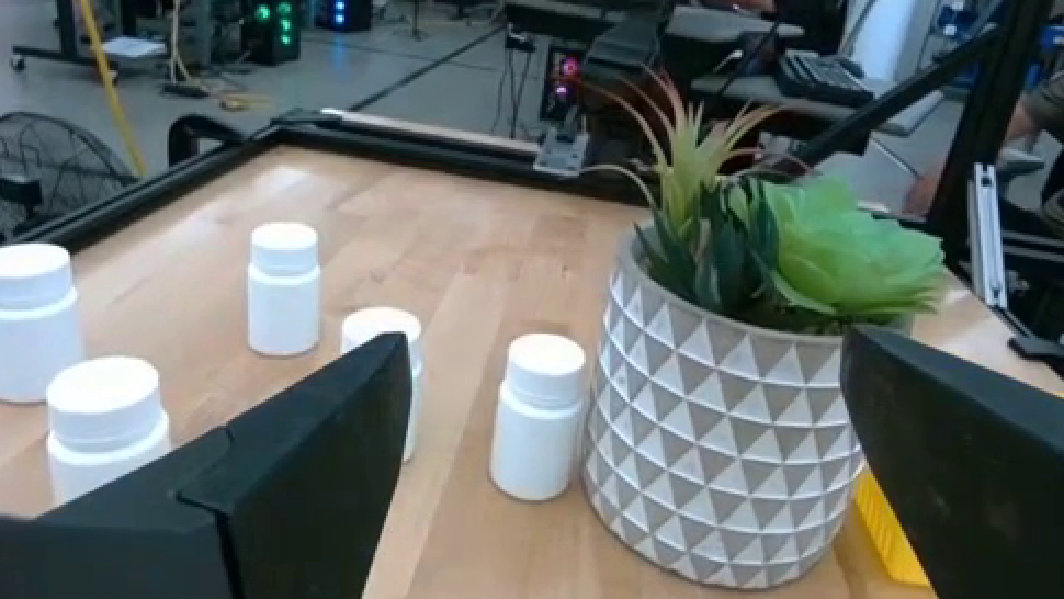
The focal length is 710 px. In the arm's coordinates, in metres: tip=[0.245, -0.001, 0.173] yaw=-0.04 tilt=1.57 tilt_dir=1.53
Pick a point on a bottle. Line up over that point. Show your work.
Bottle: at (27, 308)
Spot straight below the gripper: below the image
Gap right in the image ~ -0.244 m
Gap up in the image ~ 0.201 m
Image right, in the arm's axes = (cos(yaw), sin(yaw)) = (cos(-0.04), sin(-0.04)) = (0.999, -0.040)
Image up, in the arm's axes = (-sin(yaw), cos(yaw)) = (0.040, 0.999)
Move = gap right * image right + gap up * image up = -0.244 * (0.999, -0.040) + 0.201 * (0.040, 0.999) = (-0.236, 0.211) m
New position = tip + move = (0.245, -0.001) + (-0.236, 0.211) = (0.009, 0.210) m
Distance to move = sqrt((-0.236)**2 + 0.211**2) = 0.317 m
Already lined up (within 0.02 m)? 0.317 >= 0.02, so no
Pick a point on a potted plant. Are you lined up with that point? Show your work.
Potted plant: at (762, 264)
Spot straight below the gripper: below the image
Gap right in the image ~ 0.073 m
Gap up in the image ~ 0.150 m
Image right, in the arm's axes = (cos(yaw), sin(yaw)) = (cos(-0.04), sin(-0.04)) = (0.999, -0.040)
Image up, in the arm's axes = (-sin(yaw), cos(yaw)) = (0.040, 0.999)
Move = gap right * image right + gap up * image up = 0.073 * (0.999, -0.040) + 0.150 * (0.040, 0.999) = (0.079, 0.147) m
New position = tip + move = (0.245, -0.001) + (0.079, 0.147) = (0.324, 0.146) m
Distance to move = sqrt(0.079**2 + 0.147**2) = 0.167 m
Lined up (within 0.02 m)? 0.167 >= 0.02, so no
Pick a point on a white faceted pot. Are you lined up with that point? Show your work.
White faceted pot: at (722, 453)
Spot straight below the gripper: below the image
Gap right in the image ~ 0.074 m
Gap up in the image ~ 0.135 m
Image right, in the arm's axes = (cos(yaw), sin(yaw)) = (cos(-0.04), sin(-0.04)) = (0.999, -0.040)
Image up, in the arm's axes = (-sin(yaw), cos(yaw)) = (0.040, 0.999)
Move = gap right * image right + gap up * image up = 0.074 * (0.999, -0.040) + 0.135 * (0.040, 0.999) = (0.079, 0.132) m
New position = tip + move = (0.245, -0.001) + (0.079, 0.132) = (0.324, 0.131) m
Distance to move = sqrt(0.079**2 + 0.132**2) = 0.154 m
Lined up (within 0.02 m)? 0.154 >= 0.02, so no
